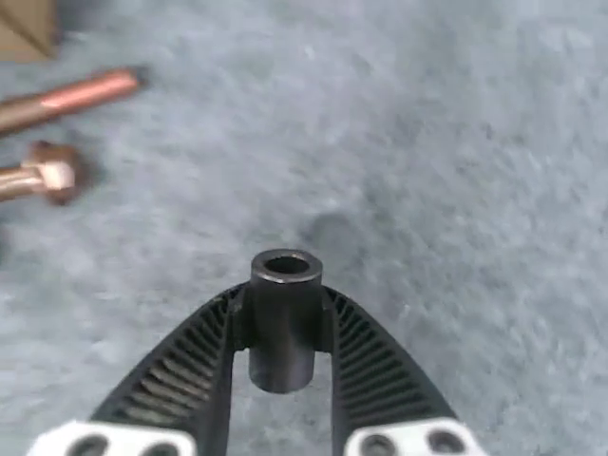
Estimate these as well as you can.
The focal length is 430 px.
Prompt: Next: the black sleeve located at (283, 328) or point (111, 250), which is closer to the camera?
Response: black sleeve located at (283, 328)

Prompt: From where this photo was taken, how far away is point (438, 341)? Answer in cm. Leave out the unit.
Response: 15.8

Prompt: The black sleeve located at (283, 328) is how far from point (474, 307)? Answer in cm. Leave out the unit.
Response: 8.4

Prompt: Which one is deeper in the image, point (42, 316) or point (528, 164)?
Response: point (528, 164)

